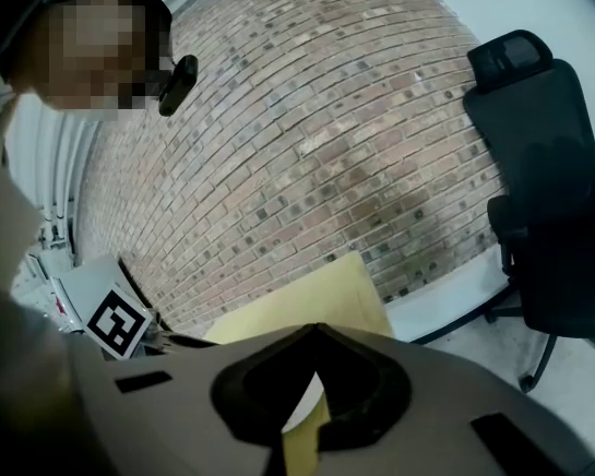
- Tell me which of point [363, 294] and point [399, 264] is more distant from the lens.
- Point [399, 264].
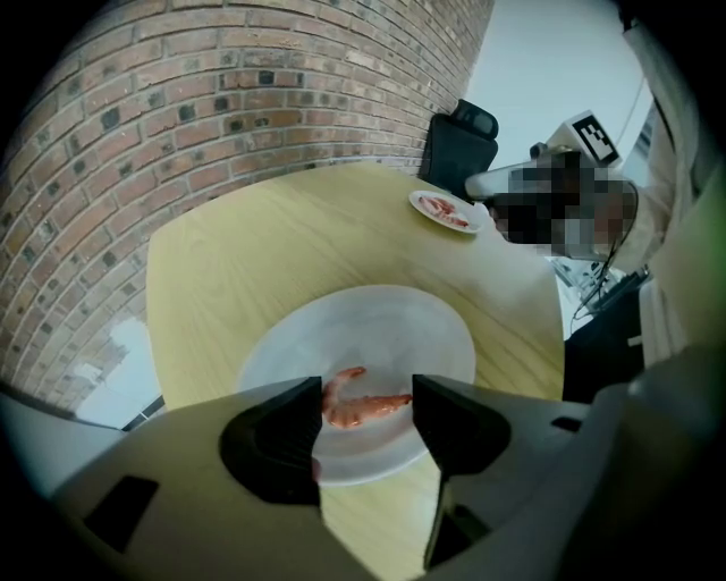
- Tell me which of point [331, 328] and point [456, 240] is more distant from the lens.
- Point [456, 240].
